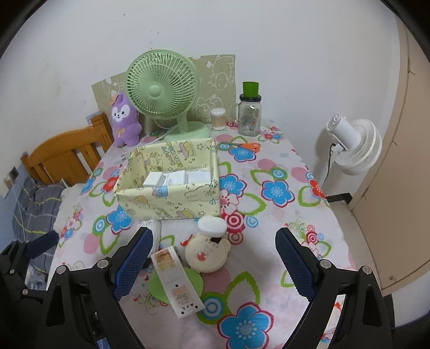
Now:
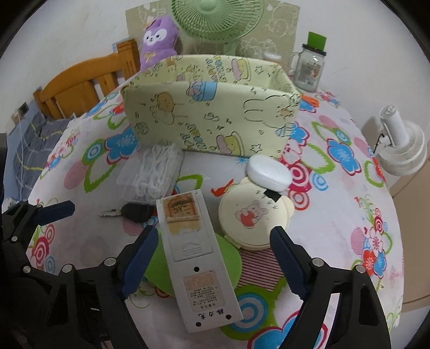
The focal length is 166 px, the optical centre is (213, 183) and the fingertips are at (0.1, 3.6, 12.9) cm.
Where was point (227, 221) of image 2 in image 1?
[190, 260]
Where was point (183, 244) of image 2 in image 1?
[168, 274]
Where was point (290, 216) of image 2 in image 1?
[228, 250]
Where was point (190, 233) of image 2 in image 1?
[170, 269]
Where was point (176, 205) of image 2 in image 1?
[161, 256]
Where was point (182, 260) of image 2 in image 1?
[169, 282]
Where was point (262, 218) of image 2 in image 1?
[210, 255]
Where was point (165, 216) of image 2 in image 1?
[157, 262]
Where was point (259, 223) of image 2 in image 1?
[208, 257]
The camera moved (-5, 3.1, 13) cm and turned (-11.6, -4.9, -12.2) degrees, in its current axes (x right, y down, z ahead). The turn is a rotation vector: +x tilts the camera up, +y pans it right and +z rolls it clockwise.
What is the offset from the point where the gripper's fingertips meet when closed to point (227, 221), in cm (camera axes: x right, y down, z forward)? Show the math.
In image 1: (190, 260)
Lens distortion: too large to triangulate
Depth ≈ 15.3 cm
Right of the camera = (x - centre x) · depth / focal length = (227 - 213) · 15.3 / 166 = 1.3 cm
Down from the camera = (y - centre y) · depth / focal length = (221 - 183) · 15.3 / 166 = 3.5 cm
Offset = (right, down, depth) - fingertips = (1.3, 3.5, 15.3) - (0.1, 3.6, 12.9) = (1.2, -0.1, 2.4) cm
Between the fingers? no
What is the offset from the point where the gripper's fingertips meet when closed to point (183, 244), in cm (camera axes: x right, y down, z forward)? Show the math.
In image 1: (168, 274)
Lens distortion: too large to triangulate
Depth ≈ 12.3 cm
Right of the camera ≈ -2.4 cm
Down from the camera ≈ 4.7 cm
Offset = (right, down, depth) - fingertips = (-2.4, 4.7, 12.3) - (0.1, 3.6, 12.9) = (-2.5, 1.1, -0.6) cm
Between the fingers? maybe
